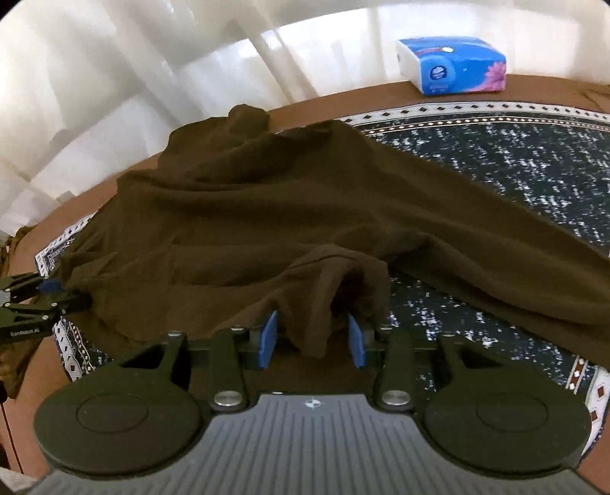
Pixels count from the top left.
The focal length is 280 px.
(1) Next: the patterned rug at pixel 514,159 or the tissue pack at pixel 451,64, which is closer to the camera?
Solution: the patterned rug
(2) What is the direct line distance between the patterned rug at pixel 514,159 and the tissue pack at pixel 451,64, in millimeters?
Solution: I'd say 150 millimeters.
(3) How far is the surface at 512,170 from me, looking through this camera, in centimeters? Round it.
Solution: The depth is 21 centimeters.
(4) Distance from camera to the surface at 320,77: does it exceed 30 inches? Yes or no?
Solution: No.
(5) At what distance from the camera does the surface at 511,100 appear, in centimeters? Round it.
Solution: Looks like 26 centimeters.
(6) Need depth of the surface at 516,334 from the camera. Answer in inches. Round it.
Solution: Roughly 6 inches.
